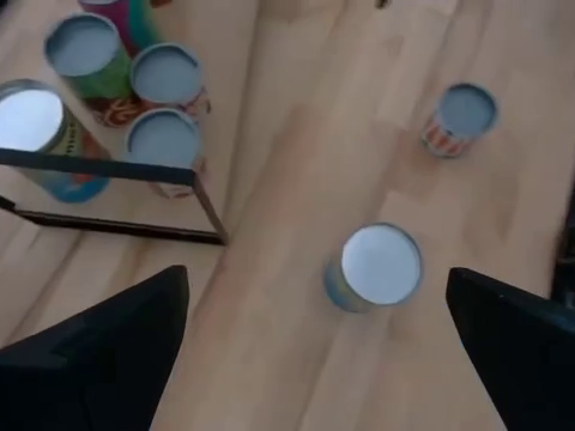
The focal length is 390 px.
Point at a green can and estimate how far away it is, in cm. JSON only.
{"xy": [86, 55], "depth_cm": 32.2}
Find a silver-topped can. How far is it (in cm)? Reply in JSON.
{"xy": [464, 117], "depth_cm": 40.4}
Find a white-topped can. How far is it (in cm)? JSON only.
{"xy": [165, 71], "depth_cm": 35.2}
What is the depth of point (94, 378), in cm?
6.2
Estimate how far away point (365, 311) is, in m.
0.388
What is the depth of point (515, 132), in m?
0.464
